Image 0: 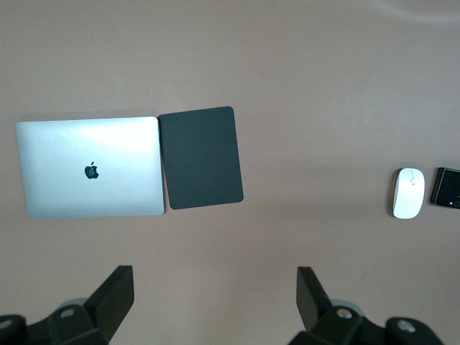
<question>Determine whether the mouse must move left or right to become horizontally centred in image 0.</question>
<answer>left</answer>
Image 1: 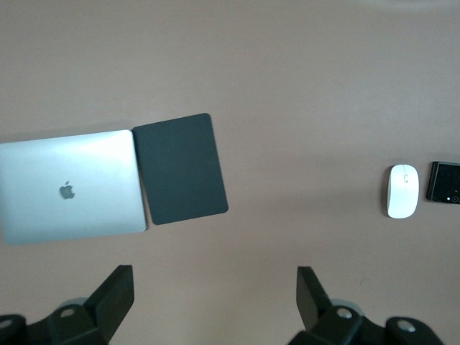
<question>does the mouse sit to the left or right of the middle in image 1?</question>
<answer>right</answer>
